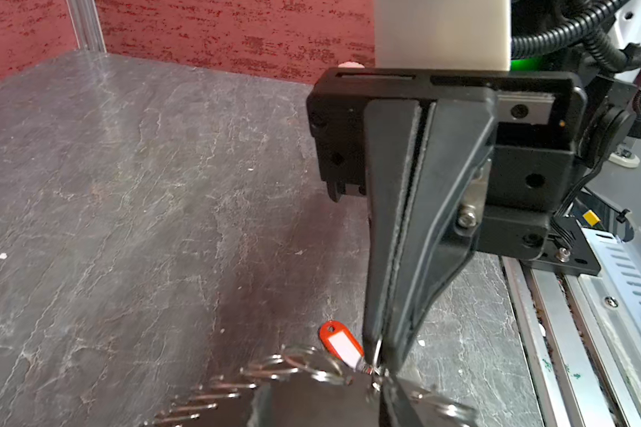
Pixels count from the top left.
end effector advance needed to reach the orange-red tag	14 centimeters
